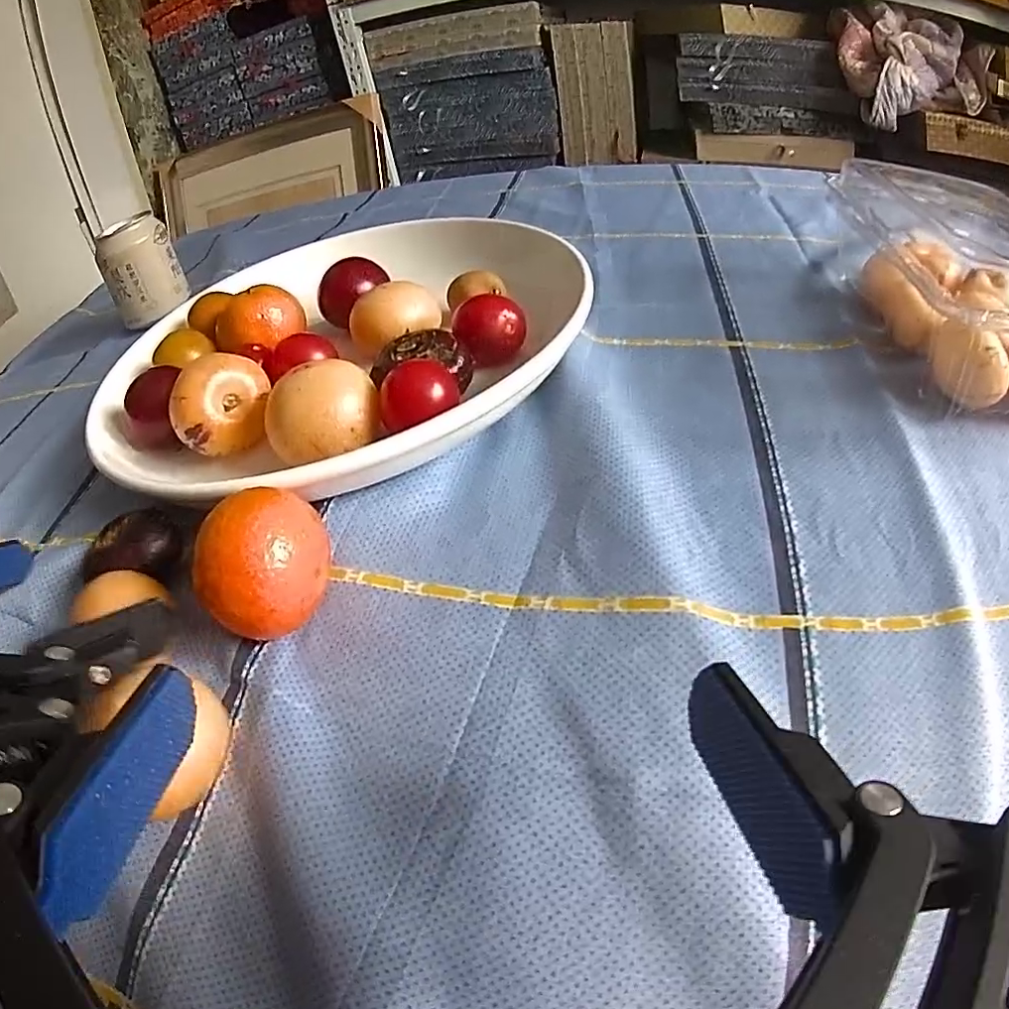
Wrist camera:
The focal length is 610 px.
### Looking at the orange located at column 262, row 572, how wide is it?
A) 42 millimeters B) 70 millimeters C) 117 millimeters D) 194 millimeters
A

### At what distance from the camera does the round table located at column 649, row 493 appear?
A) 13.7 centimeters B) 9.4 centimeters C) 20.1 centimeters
C

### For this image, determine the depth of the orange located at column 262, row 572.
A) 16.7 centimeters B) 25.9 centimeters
A

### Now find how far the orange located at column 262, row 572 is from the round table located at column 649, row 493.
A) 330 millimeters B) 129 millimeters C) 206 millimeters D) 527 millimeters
B

